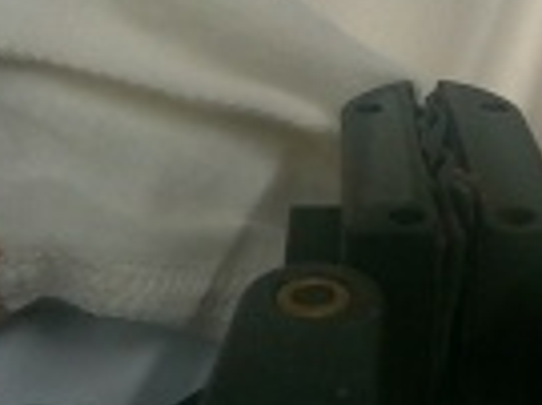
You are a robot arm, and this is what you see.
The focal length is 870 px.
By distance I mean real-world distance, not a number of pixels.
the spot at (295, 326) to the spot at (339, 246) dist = 1.6 centimeters
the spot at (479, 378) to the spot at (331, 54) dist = 3.6 centimeters
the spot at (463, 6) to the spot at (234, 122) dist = 4.2 centimeters
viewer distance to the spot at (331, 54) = 9.2 centimeters
